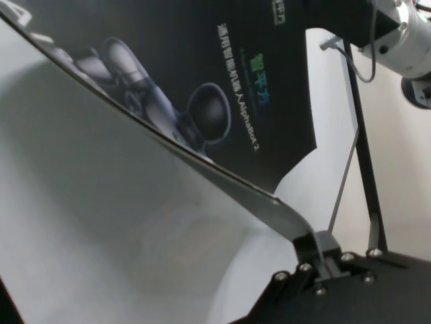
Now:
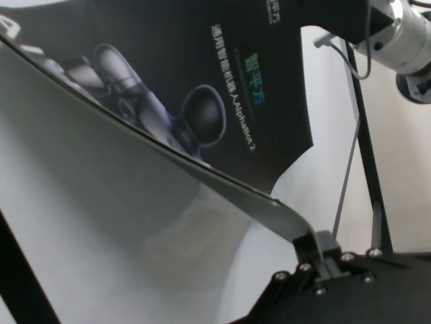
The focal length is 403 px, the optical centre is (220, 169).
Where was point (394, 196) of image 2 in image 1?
[392, 206]
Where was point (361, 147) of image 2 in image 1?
[359, 156]
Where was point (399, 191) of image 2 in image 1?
[397, 201]
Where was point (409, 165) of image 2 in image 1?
[407, 176]
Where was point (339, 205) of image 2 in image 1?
[332, 214]
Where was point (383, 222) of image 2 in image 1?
[380, 232]
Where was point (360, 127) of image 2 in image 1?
[359, 137]
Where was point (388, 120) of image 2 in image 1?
[387, 130]
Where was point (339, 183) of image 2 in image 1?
[333, 191]
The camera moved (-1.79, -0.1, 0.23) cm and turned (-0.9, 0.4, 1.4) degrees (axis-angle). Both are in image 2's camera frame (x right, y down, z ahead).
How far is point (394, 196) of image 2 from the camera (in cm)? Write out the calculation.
In image 1: (392, 206)
Lens distortion: small
Corrected for the turn = (392, 206) rotated by (0.9, -0.4, -1.4) degrees = (389, 195)
Parallax in x = 389 − 394 = -5 px, too small to triangulate
Depth by eye ≈ 156.1 cm
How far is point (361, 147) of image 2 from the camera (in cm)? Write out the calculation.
In image 1: (359, 156)
Lens distortion: small
Corrected for the turn = (359, 156) rotated by (0.9, -0.4, -1.4) degrees = (356, 146)
Parallax in x = 356 − 361 = -5 px, too small to triangulate
Depth by eye ≈ 144.4 cm
